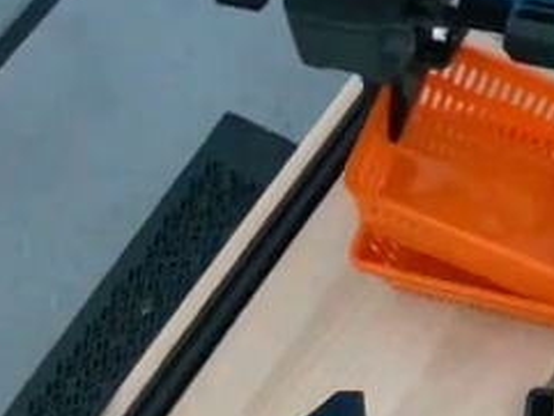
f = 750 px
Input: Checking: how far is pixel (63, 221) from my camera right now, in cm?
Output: Its depth is about 174.8 centimetres.
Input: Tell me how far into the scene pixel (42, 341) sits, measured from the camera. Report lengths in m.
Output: About 1.617 metres.
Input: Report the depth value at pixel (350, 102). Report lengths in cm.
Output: About 59.8 centimetres.
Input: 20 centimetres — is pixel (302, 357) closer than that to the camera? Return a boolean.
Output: False
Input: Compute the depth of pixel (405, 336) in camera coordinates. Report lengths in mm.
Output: Its depth is about 471 millimetres.
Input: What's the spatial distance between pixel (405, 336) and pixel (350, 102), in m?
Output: Estimated: 0.210 metres.
